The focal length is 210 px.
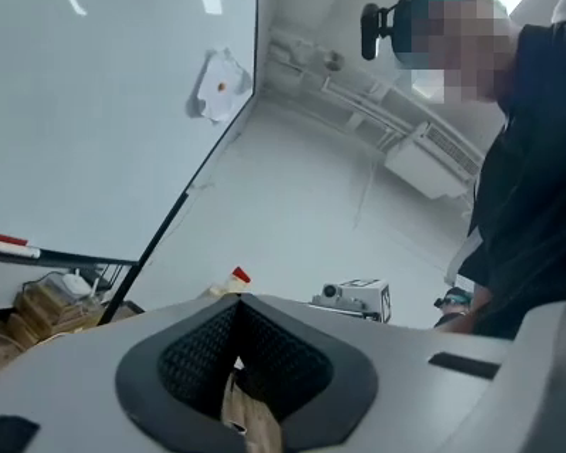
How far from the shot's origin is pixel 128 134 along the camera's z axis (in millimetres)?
339

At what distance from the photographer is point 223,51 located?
1.556 feet

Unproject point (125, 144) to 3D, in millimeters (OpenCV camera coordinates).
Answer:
(-324, -165, 345)

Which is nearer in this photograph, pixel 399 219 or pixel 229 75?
pixel 229 75

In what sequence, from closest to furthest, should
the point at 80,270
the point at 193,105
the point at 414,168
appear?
the point at 193,105
the point at 80,270
the point at 414,168

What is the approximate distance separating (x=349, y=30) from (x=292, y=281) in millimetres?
2447

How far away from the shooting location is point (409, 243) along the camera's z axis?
2614 millimetres

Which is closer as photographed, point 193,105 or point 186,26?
point 186,26

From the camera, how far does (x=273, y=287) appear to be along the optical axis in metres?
2.155

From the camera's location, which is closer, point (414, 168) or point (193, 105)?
point (193, 105)

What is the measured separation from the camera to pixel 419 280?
2.577 m

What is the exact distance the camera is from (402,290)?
2.501m

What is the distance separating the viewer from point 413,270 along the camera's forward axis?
2.577 m

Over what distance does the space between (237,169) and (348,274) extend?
1.665 metres

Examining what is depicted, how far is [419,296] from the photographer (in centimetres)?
255.5

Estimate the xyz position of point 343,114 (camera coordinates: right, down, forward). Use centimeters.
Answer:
(81.3, -136.2, 246.9)

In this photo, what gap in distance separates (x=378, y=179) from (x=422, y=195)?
2.325ft

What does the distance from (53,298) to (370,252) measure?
2.771 meters

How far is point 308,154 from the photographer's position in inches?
97.88

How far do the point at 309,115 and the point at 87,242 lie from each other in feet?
9.087

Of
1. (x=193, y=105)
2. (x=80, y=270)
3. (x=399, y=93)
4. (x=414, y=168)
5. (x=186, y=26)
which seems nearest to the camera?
(x=186, y=26)

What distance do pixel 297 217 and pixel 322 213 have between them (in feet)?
0.982

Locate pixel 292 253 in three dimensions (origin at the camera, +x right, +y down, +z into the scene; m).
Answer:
(0.104, 0.277, 2.251)
